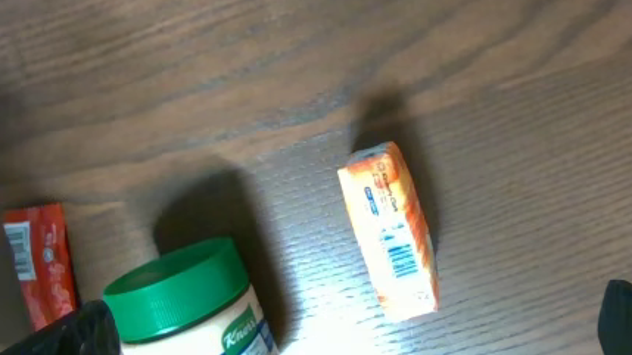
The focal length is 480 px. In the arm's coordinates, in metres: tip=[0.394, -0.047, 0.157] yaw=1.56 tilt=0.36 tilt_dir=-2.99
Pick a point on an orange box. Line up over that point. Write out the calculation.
Orange box: pixel (391, 229)
Going straight down, the gripper lands at: (363, 219)
Gap right in the image ≈ 0.012 m
Gap up in the image ≈ -0.004 m
Image right, in the arm's axes = (cos(yaw), sin(yaw)) = (cos(1.56), sin(1.56)) = (0.011, 1.000)
Image up, in the arm's axes = (-sin(yaw), cos(yaw)) = (-1.000, 0.011)
Move = gap right × image right + gap up × image up = 0.012 × (0.011, 1.000) + (-0.004) × (-1.000, 0.011) = (0.004, 0.012) m
Target = tip + move = (0.394, -0.047) + (0.004, 0.012) = (0.398, -0.035) m
Distance to move = √(0.004² + 0.012²) = 0.013 m
Already lined up (within 0.02 m)? 0.013 < 0.02, so yes
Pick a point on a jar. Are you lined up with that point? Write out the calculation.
Jar: pixel (198, 345)
Going straight down, the gripper lands at: (363, 219)
Gap right in the image ≈ -0.071 m
Gap up in the image ≈ -0.056 m
Image right, in the arm's axes = (cos(yaw), sin(yaw)) = (cos(1.56), sin(1.56)) = (0.011, 1.000)
Image up, in the arm's axes = (-sin(yaw), cos(yaw)) = (-1.000, 0.011)
Move = gap right × image right + gap up × image up = -0.071 × (0.011, 1.000) + (-0.056) × (-1.000, 0.011) = (0.055, -0.072) m
Target = tip + move = (0.394, -0.047) + (0.055, -0.072) = (0.449, -0.119) m
Distance to move = √(0.055² + (-0.072)²) = 0.091 m
Lined up (within 0.02 m)? 0.091 ≥ 0.02, so no
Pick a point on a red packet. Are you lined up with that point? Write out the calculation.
Red packet: pixel (34, 226)
Going straight down, the gripper lands at: (363, 219)
Gap right in the image ≈ -0.186 m
Gap up in the image ≈ -0.017 m
Image right, in the arm's axes = (cos(yaw), sin(yaw)) = (cos(1.56), sin(1.56)) = (0.011, 1.000)
Image up, in the arm's axes = (-sin(yaw), cos(yaw)) = (-1.000, 0.011)
Move = gap right × image right + gap up × image up = -0.186 × (0.011, 1.000) + (-0.017) × (-1.000, 0.011) = (0.015, -0.186) m
Target = tip + move = (0.394, -0.047) + (0.015, -0.186) = (0.409, -0.233) m
Distance to move = √(0.015² + (-0.186)²) = 0.187 m
Lined up (within 0.02 m)? 0.187 ≥ 0.02, so no
